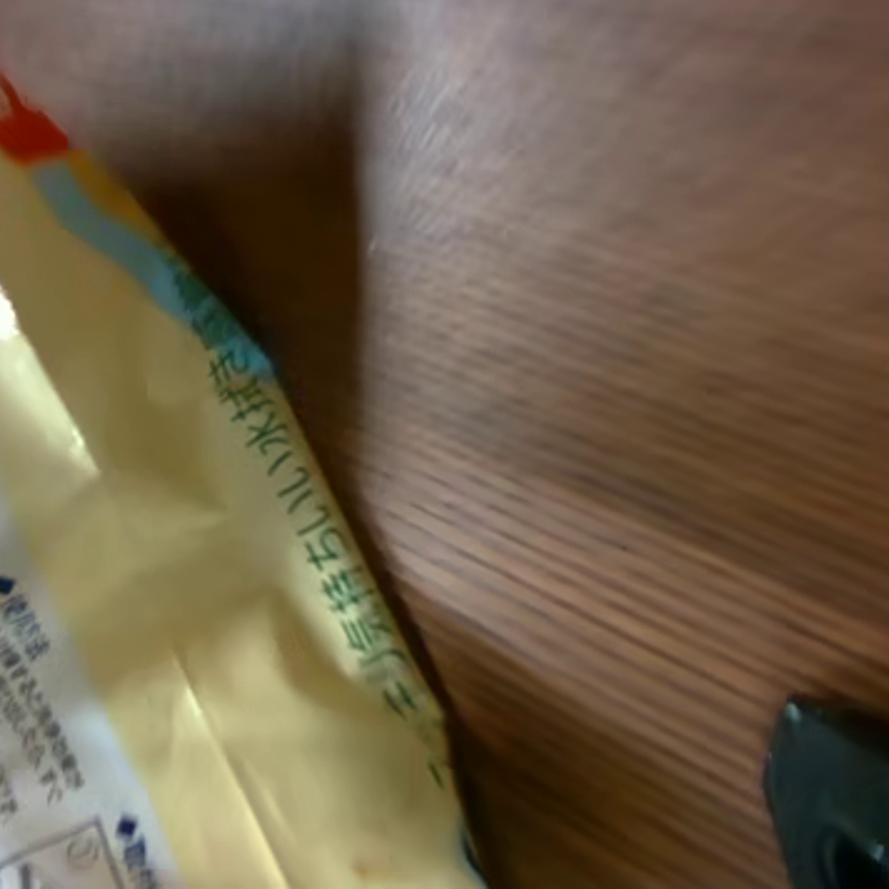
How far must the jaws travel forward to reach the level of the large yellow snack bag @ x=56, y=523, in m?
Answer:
0.025
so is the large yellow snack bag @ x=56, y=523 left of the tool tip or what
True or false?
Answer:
True.
